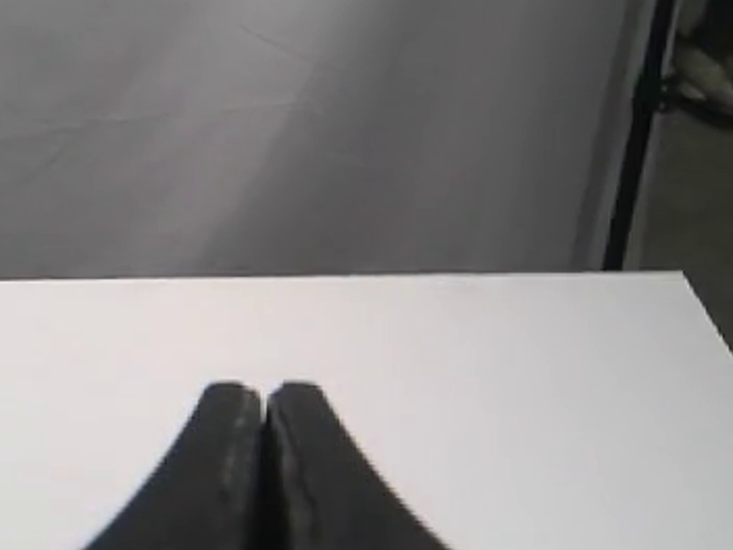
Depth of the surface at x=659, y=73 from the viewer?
About 106.8 cm

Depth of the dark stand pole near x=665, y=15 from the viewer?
About 106.6 cm

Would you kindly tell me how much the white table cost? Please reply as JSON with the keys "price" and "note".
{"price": null, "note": "The price can't be told from the photo."}

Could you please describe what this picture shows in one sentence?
A dark two-fingered gripper, closed, points over an empty white tabletop, with a grey sheet hanging behind it and a dark pole to the right.

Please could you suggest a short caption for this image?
Gripper over a bare white table

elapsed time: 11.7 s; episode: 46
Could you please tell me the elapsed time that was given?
11.7 s

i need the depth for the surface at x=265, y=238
About 116.6 cm

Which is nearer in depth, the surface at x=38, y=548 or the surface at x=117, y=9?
The surface at x=38, y=548

